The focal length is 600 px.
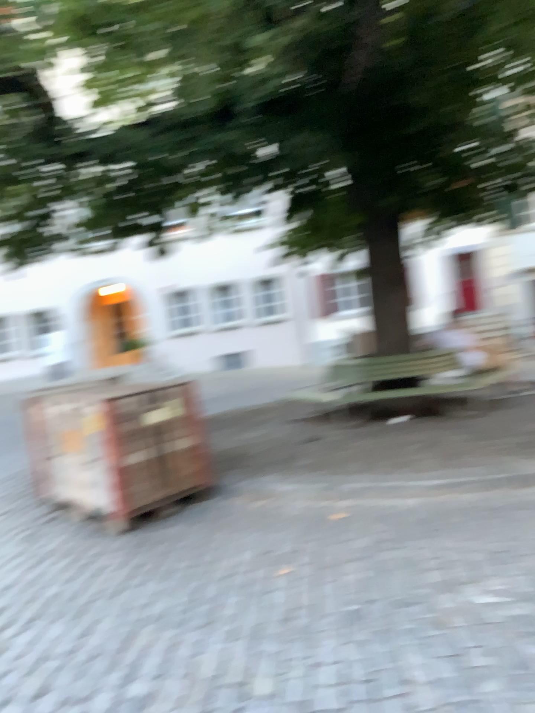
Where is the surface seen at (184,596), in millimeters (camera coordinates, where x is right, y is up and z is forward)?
(-417, -1252, 3035)

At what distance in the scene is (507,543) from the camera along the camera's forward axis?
10.4 feet

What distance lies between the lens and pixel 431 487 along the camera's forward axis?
4152 millimetres

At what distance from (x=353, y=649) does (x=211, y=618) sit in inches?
28.4

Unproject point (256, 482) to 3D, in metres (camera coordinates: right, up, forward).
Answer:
(-0.08, -1.07, 4.80)

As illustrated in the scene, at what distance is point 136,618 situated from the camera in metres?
2.86

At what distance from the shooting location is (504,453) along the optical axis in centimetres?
462

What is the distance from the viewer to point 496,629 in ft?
7.86

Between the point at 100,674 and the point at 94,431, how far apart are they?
2054mm

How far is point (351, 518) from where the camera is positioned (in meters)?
3.82

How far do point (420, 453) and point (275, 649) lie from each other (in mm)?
2807

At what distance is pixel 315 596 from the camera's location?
2861mm

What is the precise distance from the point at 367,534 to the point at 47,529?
7.81ft

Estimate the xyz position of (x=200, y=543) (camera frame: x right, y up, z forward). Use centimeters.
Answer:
(-41, -121, 373)

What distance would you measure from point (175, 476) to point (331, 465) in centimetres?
134

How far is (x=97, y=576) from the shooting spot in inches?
135

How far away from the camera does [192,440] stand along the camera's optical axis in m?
4.43
